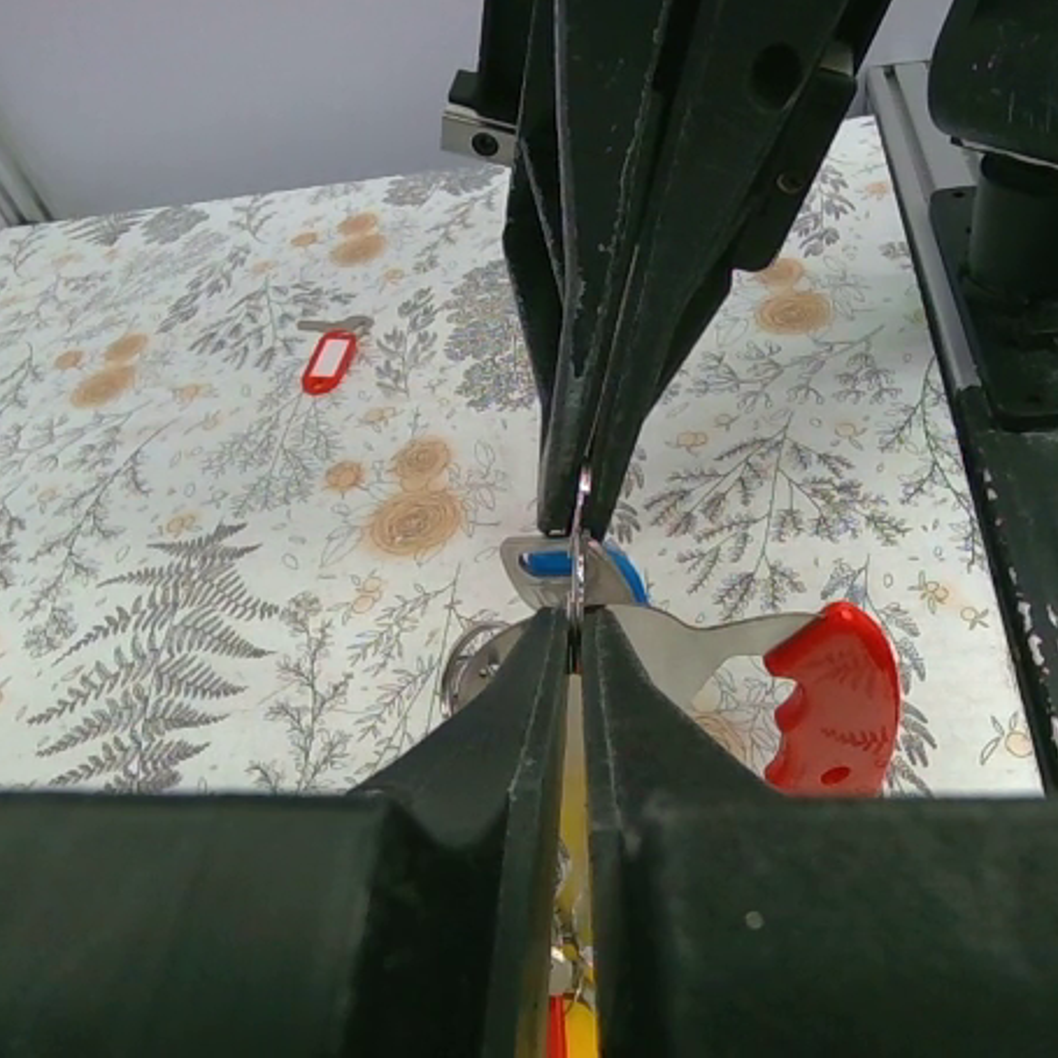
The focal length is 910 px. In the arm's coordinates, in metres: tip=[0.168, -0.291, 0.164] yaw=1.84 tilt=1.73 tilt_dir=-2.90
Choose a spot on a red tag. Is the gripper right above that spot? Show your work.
Red tag: pixel (333, 359)
Going straight down, the gripper lands at: (676, 986)
Error right in the picture ≈ -0.165 m
Error up in the picture ≈ 0.337 m
Picture right, in the arm's axes = (cos(yaw), sin(yaw)) = (cos(1.84), sin(1.84)) = (-0.266, 0.964)
Picture up, in the arm's axes = (-sin(yaw), cos(yaw)) = (-0.964, -0.266)
Move = error right × picture right + error up × picture up = -0.165 × (-0.266, 0.964) + 0.337 × (-0.964, -0.266) = (-0.281, -0.249) m
New position = tip + move = (0.168, -0.291) + (-0.281, -0.249) = (-0.113, -0.540) m
Length of the move = √((-0.281)² + (-0.249)²) = 0.375 m
Lined up (within 0.02 m)? 0.375 ≥ 0.02, so no
